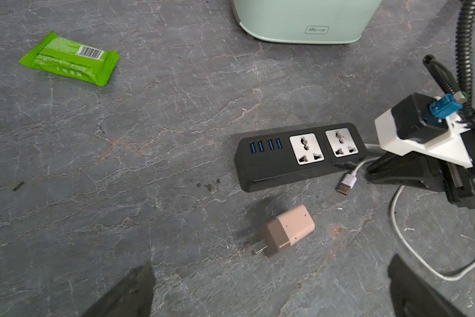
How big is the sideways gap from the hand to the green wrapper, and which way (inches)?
9.2 to the left
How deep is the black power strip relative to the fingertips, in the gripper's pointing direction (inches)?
6.9
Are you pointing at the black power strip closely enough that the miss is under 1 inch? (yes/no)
No
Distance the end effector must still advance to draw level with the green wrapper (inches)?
9.1
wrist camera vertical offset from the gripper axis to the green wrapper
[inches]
1.2 up
